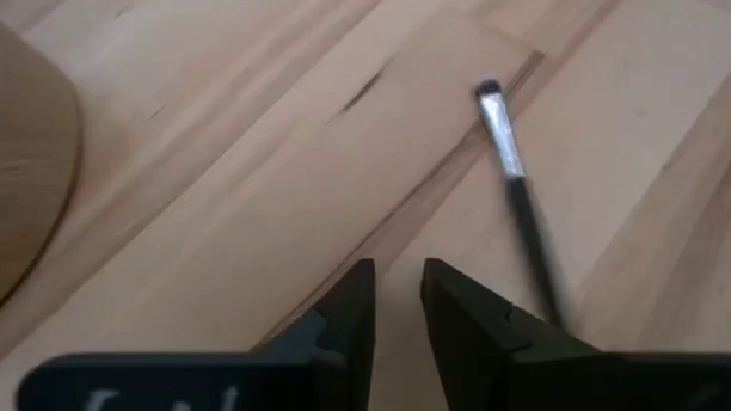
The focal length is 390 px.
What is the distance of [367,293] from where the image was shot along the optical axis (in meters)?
0.082

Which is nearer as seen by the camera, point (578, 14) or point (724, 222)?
point (724, 222)

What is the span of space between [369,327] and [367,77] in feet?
0.291

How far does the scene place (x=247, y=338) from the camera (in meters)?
0.109

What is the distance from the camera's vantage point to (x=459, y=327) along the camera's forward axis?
7.6 cm

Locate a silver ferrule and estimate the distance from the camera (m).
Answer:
(514,172), 0.119 m

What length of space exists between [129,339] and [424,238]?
0.300ft

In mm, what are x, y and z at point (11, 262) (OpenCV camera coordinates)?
(-108, 17, 116)

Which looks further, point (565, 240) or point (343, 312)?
point (565, 240)

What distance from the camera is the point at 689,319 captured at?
101 millimetres

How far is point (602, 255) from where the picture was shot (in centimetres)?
10.9

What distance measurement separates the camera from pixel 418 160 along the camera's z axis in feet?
0.405

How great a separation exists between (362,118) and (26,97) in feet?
0.345

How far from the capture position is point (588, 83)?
0.128 m

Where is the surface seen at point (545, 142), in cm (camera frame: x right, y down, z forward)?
(5.7, -2.0, 12.2)

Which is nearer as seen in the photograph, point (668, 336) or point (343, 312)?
point (343, 312)

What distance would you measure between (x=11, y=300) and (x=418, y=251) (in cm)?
12.7

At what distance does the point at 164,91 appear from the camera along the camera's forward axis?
0.464ft
